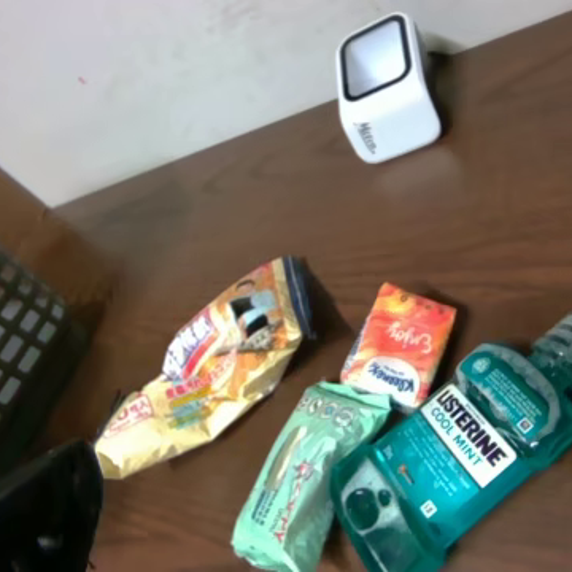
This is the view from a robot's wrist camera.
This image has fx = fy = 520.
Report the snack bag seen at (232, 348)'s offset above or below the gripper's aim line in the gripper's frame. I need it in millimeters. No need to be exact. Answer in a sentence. The up/down move of the end effector in its own frame that lines it up with the snack bag seen at (232, 348) is 133 millimetres down.
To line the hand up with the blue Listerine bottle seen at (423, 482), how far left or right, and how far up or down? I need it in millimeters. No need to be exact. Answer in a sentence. The move is 38 millimetres right and 128 millimetres down.
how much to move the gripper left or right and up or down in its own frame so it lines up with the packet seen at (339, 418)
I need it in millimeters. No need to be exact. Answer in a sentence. To center the packet seen at (339, 418) on the tool axis, the gripper moves 5 millimetres left and 128 millimetres down.
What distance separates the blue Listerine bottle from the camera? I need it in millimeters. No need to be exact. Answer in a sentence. I'd say 260 millimetres.
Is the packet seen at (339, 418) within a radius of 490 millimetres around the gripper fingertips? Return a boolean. true
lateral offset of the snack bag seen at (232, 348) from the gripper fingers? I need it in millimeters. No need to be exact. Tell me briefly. Maybe 87 millimetres left.
